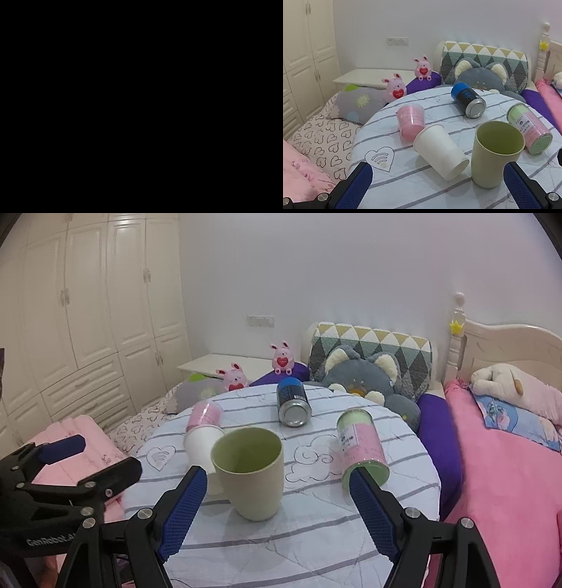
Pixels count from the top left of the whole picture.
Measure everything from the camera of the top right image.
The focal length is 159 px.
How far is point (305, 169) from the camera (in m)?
0.52
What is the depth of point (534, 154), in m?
0.31
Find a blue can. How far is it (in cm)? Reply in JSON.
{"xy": [467, 100], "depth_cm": 41.5}
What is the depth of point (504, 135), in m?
0.25
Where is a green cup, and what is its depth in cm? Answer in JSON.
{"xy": [496, 154], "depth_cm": 19.2}
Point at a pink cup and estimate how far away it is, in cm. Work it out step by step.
Location: (411, 122)
Opposite edges: (398, 125), (425, 120)
Size in pixels = sqrt((425 - 398)**2 + (125 - 120)**2) = 27 px
Physical size ~ 5.9 cm
Distance = focal length * physical size / size in pixels = 159 * 5.9 / 27 = 34.7 cm
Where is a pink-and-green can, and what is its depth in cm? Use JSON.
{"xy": [530, 129], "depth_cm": 30.6}
